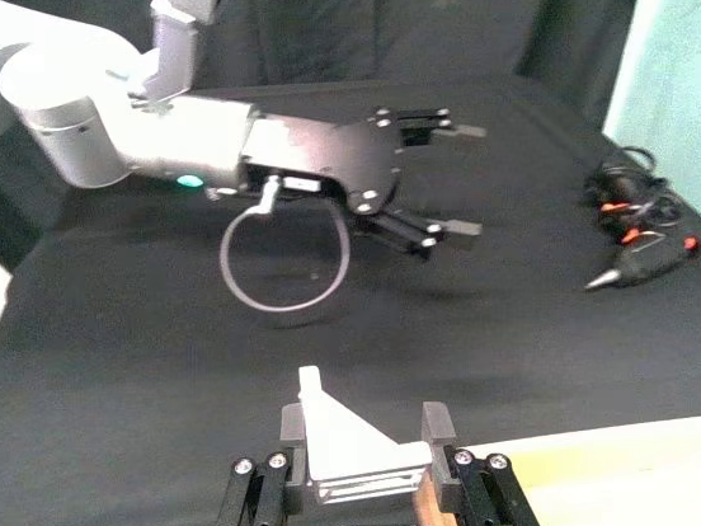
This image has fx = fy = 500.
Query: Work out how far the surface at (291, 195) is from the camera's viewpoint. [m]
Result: I'd say 0.314 meters.
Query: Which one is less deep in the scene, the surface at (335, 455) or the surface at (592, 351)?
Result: The surface at (335, 455) is the nearer one.
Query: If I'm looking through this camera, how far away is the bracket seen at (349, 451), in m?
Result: It's about 0.147 meters away.
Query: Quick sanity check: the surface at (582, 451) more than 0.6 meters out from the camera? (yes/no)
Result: no
